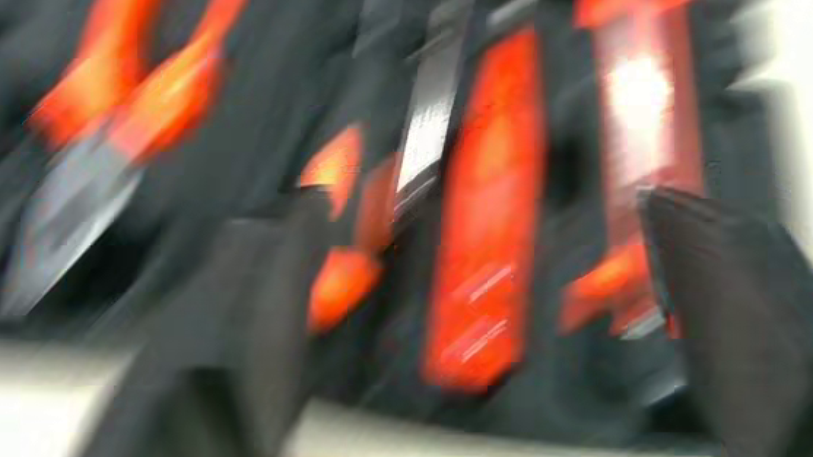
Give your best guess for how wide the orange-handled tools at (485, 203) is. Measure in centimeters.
2.5cm
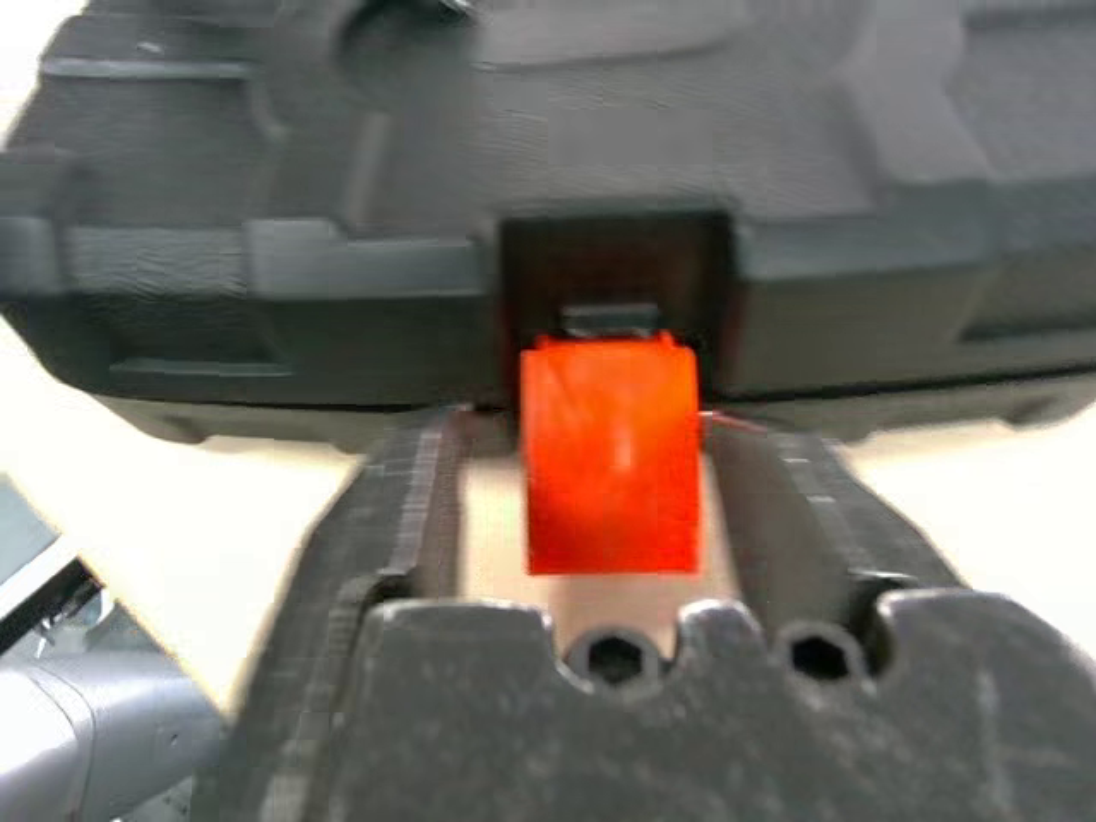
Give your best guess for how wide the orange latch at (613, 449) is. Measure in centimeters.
2.7cm
